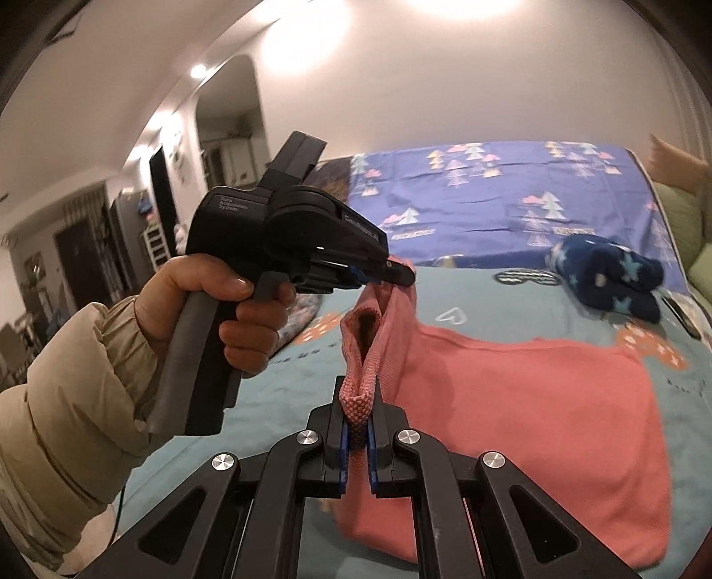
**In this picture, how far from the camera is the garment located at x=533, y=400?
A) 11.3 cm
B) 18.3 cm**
B

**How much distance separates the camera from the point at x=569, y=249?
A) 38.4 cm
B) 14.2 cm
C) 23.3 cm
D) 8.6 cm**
A

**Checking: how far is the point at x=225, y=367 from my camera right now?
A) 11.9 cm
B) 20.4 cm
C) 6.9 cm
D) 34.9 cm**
A

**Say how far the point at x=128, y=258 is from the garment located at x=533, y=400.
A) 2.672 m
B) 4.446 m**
B

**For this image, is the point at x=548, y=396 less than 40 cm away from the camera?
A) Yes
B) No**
A

